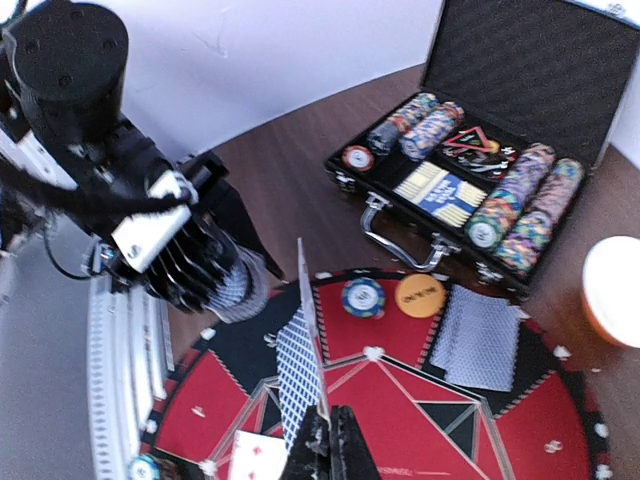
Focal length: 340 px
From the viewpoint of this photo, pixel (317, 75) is 62.7 centimetres away.
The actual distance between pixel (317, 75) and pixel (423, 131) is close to 31.6 centimetres.
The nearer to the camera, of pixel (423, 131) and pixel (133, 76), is pixel (423, 131).
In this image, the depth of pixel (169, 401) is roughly 32.5 centimetres.
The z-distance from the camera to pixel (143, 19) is 42.8 centimetres.
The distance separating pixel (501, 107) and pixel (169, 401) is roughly 56.9 centimetres.
